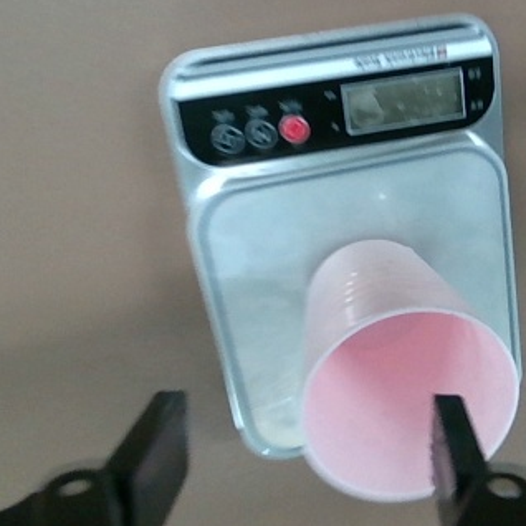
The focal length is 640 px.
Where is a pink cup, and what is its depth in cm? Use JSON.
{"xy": [394, 339], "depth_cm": 29.0}
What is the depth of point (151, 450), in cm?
12.9
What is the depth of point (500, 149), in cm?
30.1
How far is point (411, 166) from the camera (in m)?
0.283
